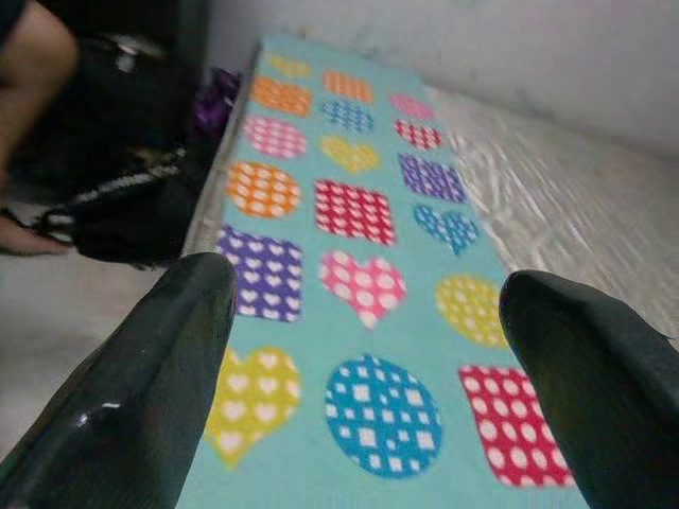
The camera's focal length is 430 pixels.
is pixel (382, 294) further away than 1 m from cam
Answer in JSON. Answer: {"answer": false}
Determine the distance from pixel (166, 27) to pixel (349, 486). Answer in metres. Answer in JSON. Answer: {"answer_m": 0.905}
Check: pixel (349, 486) nearer than 0.2 m to camera? Answer in JSON. Answer: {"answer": false}
I'm wondering how far pixel (382, 294) is from pixel (366, 382). Answer in metres. Answer in JSON. Answer: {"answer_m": 0.144}
Is pixel (393, 206) or is pixel (366, 382) the farther one from the camera? Answer in JSON. Answer: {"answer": "pixel (393, 206)"}
